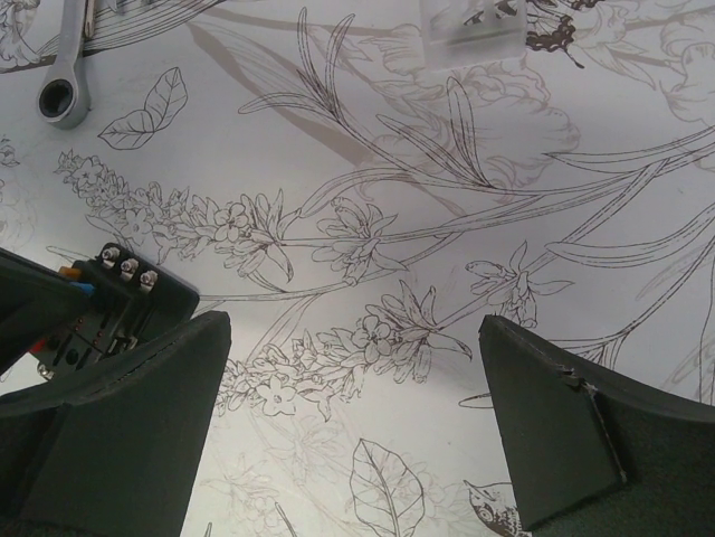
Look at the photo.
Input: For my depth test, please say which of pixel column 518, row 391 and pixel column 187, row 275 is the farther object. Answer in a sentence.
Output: Pixel column 187, row 275 sits farther back.
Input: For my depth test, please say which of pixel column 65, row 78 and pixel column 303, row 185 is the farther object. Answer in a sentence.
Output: Pixel column 65, row 78 sits farther back.
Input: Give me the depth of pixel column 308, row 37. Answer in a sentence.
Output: It's 250 mm away.
